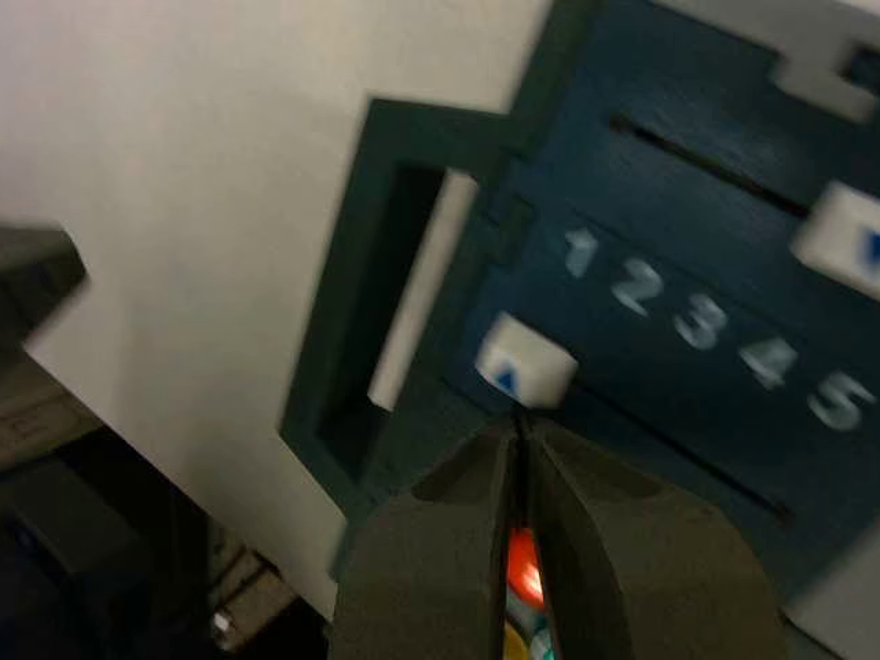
[request] Would you mind estimating how wide the bottom slider is? (Unit: inches)
[reply] 0.6 inches.
[request] The bottom slider, length end to end? (Unit: inches)
[reply] 0.9 inches.
